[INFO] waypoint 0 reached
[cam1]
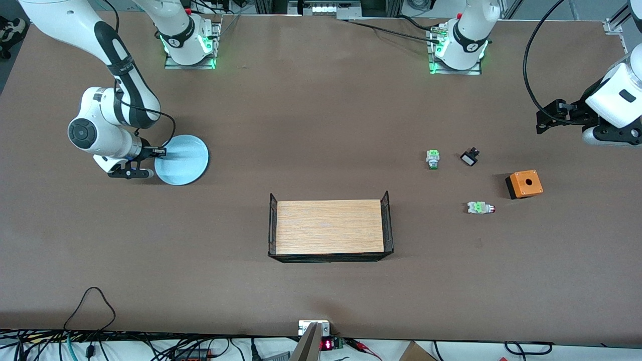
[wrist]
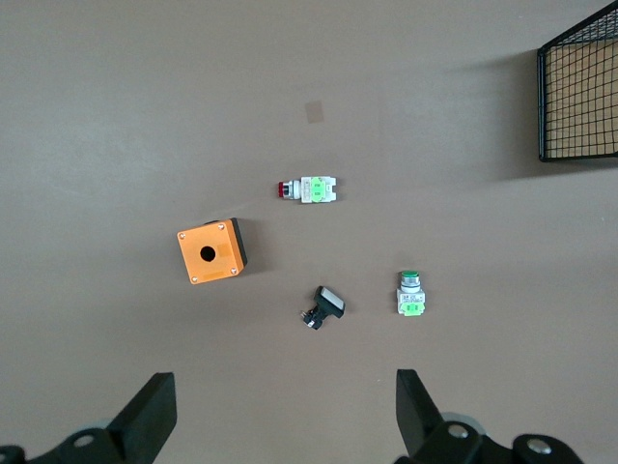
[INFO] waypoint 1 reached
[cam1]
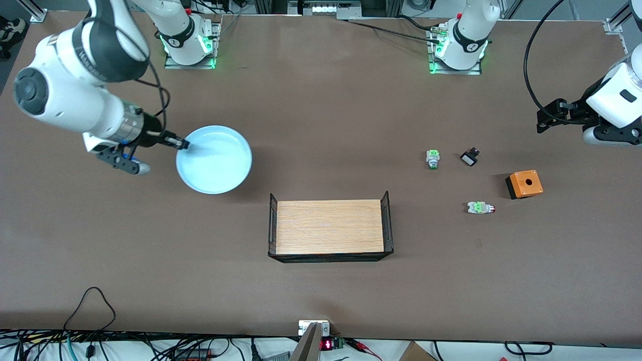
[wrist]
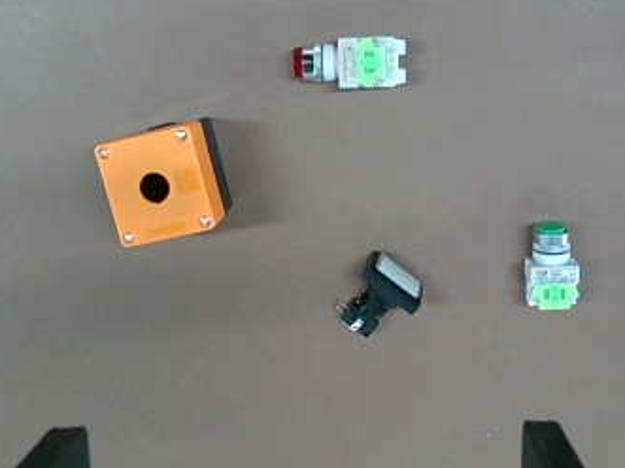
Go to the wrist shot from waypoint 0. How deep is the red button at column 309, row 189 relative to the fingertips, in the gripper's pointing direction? 38.0 centimeters.
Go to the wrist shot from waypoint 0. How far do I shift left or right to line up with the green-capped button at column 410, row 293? 15.6 centimeters right.
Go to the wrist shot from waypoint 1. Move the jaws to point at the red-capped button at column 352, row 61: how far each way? 0.6 centimeters right, 10.2 centimeters up.
